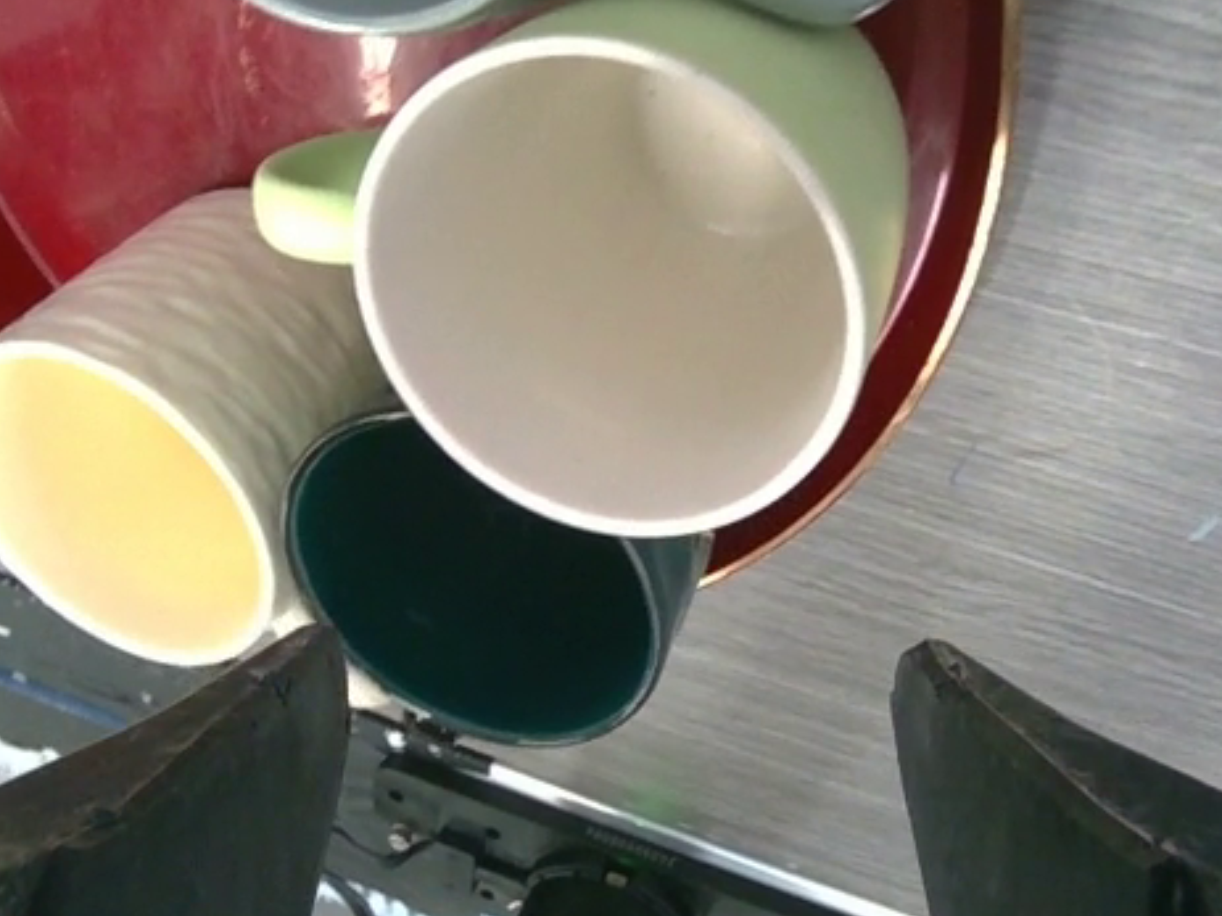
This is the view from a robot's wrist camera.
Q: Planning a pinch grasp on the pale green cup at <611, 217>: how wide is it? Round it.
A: 9 centimetres
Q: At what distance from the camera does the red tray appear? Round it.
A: 31 centimetres
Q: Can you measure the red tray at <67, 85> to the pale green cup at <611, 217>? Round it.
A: 17 centimetres
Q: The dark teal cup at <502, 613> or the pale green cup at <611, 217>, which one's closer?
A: the pale green cup
